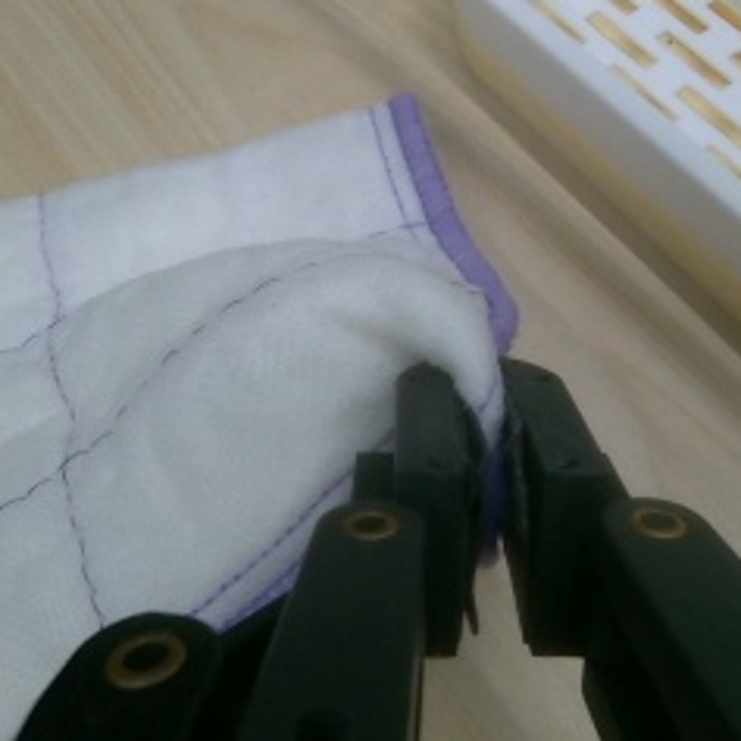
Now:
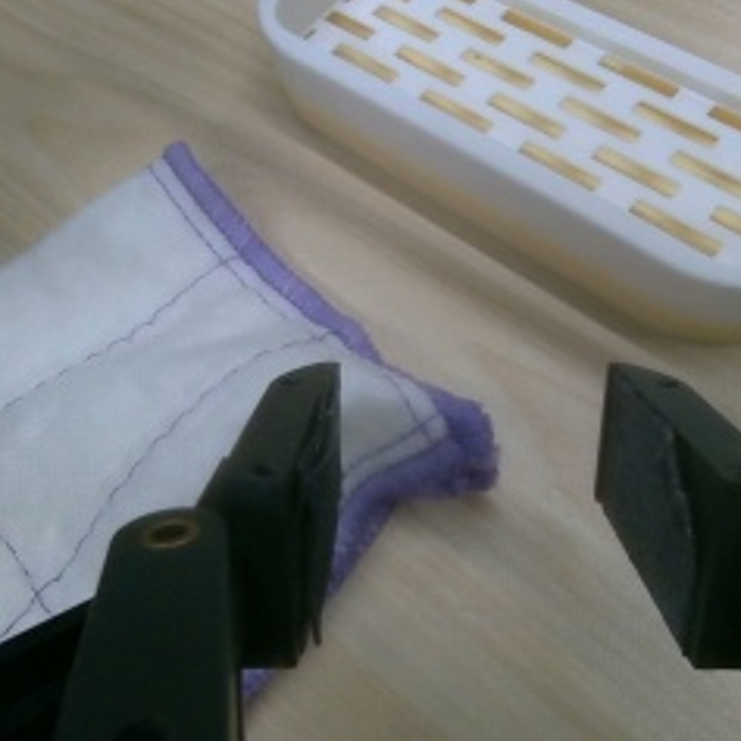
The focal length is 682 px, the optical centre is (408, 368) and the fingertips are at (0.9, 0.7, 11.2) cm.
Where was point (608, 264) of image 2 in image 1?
out of view
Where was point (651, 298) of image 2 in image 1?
out of view
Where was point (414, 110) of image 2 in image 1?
[604, 82]
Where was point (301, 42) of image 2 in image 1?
out of view
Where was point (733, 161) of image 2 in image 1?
out of view
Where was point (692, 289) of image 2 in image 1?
out of view
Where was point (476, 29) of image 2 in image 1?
[678, 12]
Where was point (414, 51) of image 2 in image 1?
[606, 20]
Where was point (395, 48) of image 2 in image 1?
[587, 11]
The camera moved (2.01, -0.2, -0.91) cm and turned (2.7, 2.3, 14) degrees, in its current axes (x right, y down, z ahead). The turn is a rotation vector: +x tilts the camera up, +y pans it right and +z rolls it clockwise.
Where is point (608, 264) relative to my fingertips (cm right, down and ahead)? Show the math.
Match in image 1: out of view, so can't triangulate
Estimated depth ≈ 15.2 cm
Right of the camera = (x − centre x) × depth ÷ focal length = (608 − 408) × 15.2 ÷ 682 = 4.5 cm
Down from the camera = (y − centre y) × depth ÷ focal length = (264 − 368) × 15.2 ÷ 682 = -2.3 cm
Offset = (right, down, depth) − fingertips = (4.5, -2.3, 15.2) − (0.9, 0.7, 11.2) = (3.6, -3.0, 4.0) cm
Is that point where the fingertips would close? no
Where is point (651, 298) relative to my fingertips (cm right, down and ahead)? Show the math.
Match in image 1: out of view, so can't triangulate
Estimated depth ≈ 15.1 cm
Right of the camera = (x − centre x) × depth ÷ focal length = (651 − 408) × 15.1 ÷ 682 = 5.4 cm
Down from the camera = (y − centre y) × depth ÷ focal length = (298 − 368) × 15.1 ÷ 682 = -1.5 cm
Offset = (right, down, depth) − fingertips = (5.4, -1.5, 15.1) − (0.9, 0.7, 11.2) = (4.5, -2.2, 3.9) cm
Is that point where the fingertips would close? no
